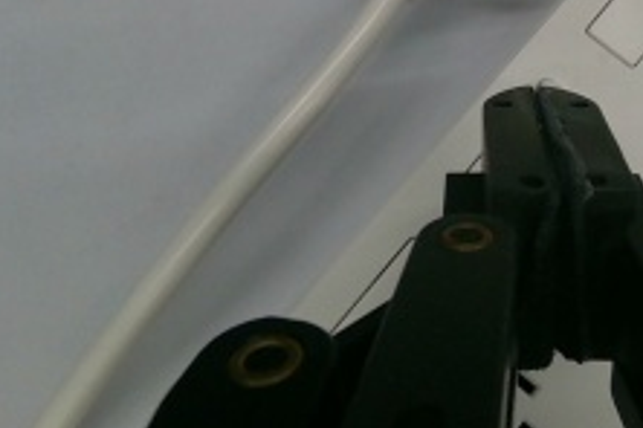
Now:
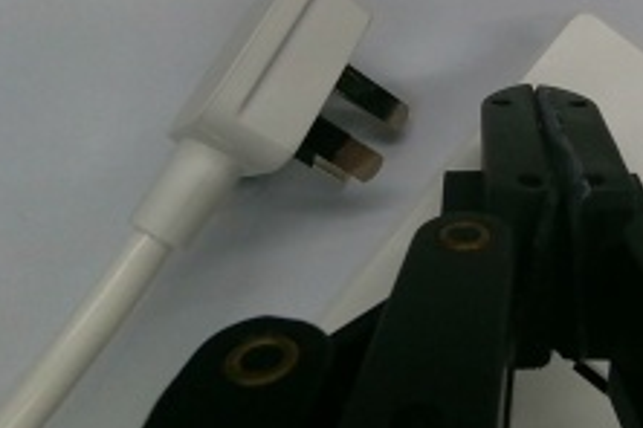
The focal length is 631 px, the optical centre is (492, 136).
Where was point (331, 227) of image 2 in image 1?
[498, 20]
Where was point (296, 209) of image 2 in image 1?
[471, 6]
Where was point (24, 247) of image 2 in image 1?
[267, 22]
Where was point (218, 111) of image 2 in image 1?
out of view
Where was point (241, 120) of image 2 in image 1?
out of view
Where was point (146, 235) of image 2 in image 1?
out of view
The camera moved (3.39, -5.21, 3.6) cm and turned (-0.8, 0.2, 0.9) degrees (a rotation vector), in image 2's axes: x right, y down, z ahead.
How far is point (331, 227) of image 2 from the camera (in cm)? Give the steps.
Same point in image 1: (498, 20)
Lens distortion: small
With the camera's turn undone = (498, 20) rotated by (0.8, -0.2, -0.9) degrees = (494, 11)
Disparity in y = 11 - 227 = -216 px
Pixels from centre = 11 - 136 = -125 px
Depth = (focal length * move down - pixels from centre * move ahead) / disparity = (631 * (-5.21) - (-125) * 3.6) / (-216) = (-3287.51 - (-450)) / (-216) = -2837.51 / (-216) = 13.1 cm
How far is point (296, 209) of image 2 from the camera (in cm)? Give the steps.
Same point in image 1: (471, 6)
Lens distortion: small
With the camera's turn undone = (471, 6) rotated by (0.8, -0.2, -0.9) degrees = (467, -3)
Disparity in y = -3 - 209 = -212 px
Pixels from centre = -3 - 136 = -139 px
Depth = (focal length * move down - pixels from centre * move ahead) / disparity = (631 * (-5.21) - (-139) * 3.6) / (-212) = (-3287.51 - (-500.4)) / (-212) = -2787.11 / (-212) = 13.1 cm
